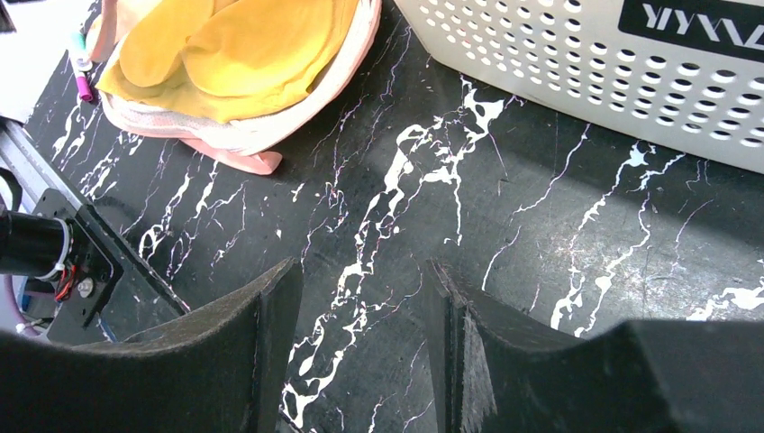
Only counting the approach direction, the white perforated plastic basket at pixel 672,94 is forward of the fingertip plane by 5.2 centimeters.
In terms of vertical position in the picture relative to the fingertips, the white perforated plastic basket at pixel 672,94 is further up.
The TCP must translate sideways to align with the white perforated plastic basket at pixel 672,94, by 12.4 centimeters right.
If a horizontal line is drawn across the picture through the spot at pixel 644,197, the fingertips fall below it.
